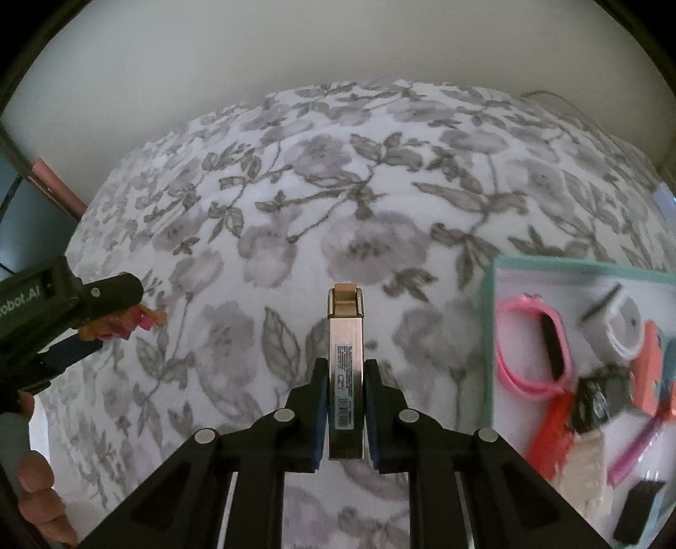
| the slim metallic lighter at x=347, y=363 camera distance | 10.7 centimetres |
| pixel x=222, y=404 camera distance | 15.7 centimetres |
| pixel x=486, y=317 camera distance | 13.0 centimetres |
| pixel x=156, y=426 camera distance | 15.9 centimetres |
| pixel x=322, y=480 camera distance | 12.8 centimetres |
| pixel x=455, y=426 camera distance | 12.5 centimetres |
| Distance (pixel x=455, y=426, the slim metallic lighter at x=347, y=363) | 7.9 centimetres |
